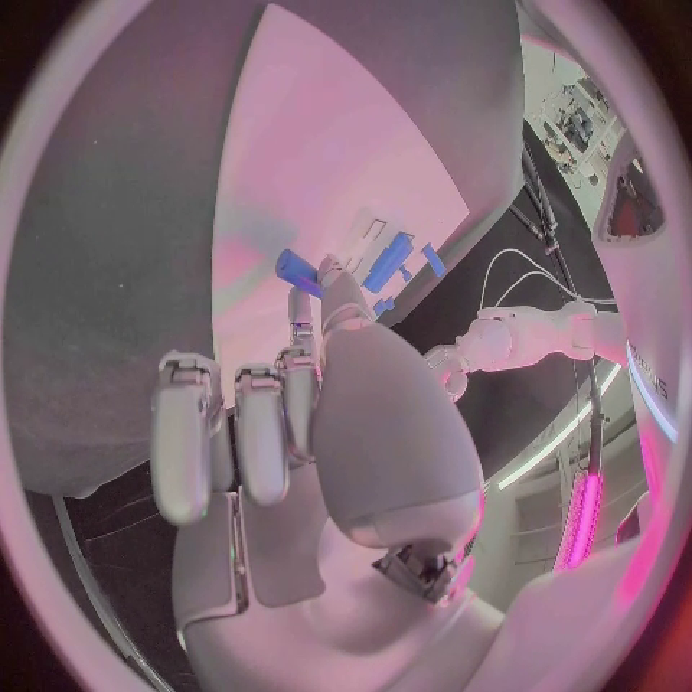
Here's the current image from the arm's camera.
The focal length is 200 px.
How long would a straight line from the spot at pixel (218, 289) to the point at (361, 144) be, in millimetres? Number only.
118
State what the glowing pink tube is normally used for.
Giving off light
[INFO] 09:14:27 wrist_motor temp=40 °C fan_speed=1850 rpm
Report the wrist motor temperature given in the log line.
The wrist motor temperature is 40 °C.
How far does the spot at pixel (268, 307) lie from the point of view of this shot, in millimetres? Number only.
172
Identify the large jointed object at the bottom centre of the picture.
It is a robotic hand with grey fingers.
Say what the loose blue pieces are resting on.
The blue pieces are on a pale, pink-tinted flat surface.
